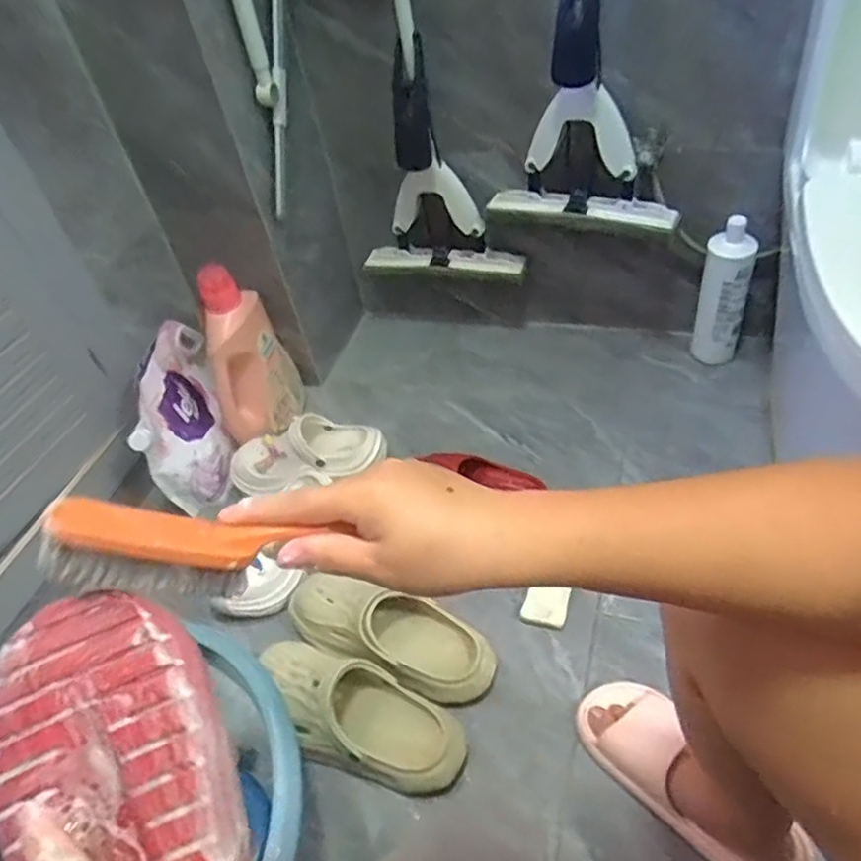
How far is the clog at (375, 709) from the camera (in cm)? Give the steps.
Edges: (262, 664), (467, 743)
Real size: about 26.9 cm
Apparent size = sqrt((467 - 262)^2 + (743 - 664)^2) = 220 px
Focal length: about 680 px
Depth = focal length * real size / apparent size = 680 * 26.9 / 220 = 83.1 cm
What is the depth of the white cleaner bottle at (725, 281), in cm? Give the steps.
Edges: (738, 214), (712, 365)
Real size: about 26.3 cm
Apparent size = sqrt((738 - 712)^2 + (365 - 214)^2) = 153 px
Depth = focal length * real size / apparent size = 680 * 26.3 / 153 = 116.9 cm
